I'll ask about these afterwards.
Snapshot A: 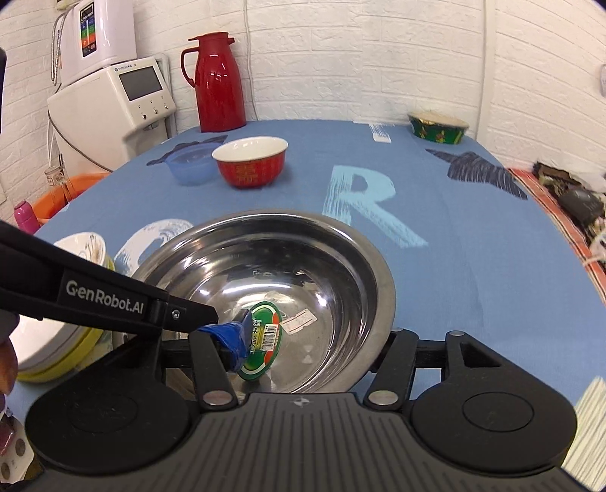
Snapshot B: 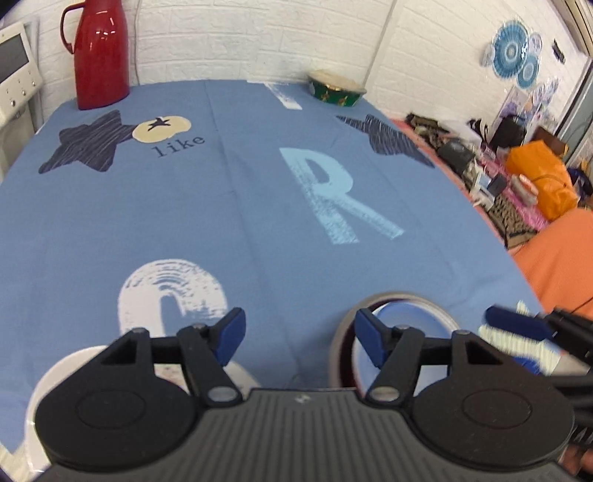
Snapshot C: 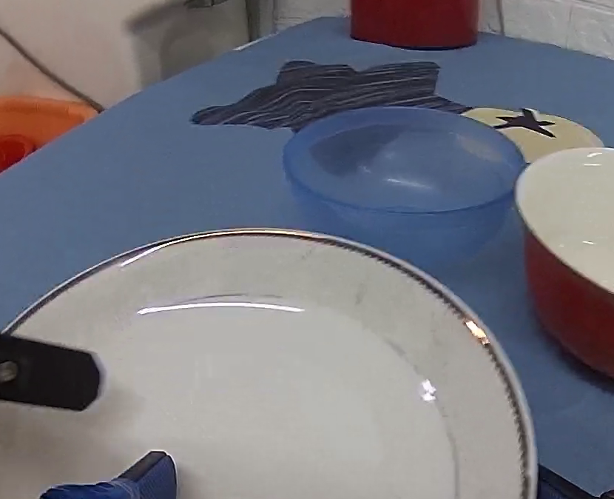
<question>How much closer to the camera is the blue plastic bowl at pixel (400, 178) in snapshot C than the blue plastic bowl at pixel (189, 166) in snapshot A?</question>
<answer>10.8 cm.</answer>
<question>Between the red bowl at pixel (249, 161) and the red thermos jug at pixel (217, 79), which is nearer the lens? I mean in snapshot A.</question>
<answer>The red bowl.</answer>
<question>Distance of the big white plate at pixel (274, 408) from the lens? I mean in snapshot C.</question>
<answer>15.4 cm.</answer>
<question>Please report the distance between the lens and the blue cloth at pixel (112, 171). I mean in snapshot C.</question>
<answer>33.4 cm.</answer>
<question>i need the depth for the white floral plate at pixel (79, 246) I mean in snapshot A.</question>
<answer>24.4 cm.</answer>
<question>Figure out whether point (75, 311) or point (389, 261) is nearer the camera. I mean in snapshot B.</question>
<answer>Point (75, 311).</answer>
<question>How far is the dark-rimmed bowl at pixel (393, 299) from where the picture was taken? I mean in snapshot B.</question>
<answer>21.6 cm.</answer>
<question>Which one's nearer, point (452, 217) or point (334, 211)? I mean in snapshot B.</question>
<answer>Point (334, 211).</answer>
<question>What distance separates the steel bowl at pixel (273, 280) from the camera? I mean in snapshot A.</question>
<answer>17.4 cm.</answer>
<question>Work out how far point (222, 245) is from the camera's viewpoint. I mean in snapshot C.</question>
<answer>18.2 cm.</answer>
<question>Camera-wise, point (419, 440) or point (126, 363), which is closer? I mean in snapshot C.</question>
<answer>Point (419, 440).</answer>
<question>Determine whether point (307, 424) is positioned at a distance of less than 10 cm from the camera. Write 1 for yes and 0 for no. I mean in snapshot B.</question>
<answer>1</answer>
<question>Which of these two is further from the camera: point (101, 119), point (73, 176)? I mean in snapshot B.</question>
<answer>Point (101, 119).</answer>
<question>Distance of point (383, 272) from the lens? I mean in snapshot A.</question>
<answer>12.4 cm.</answer>
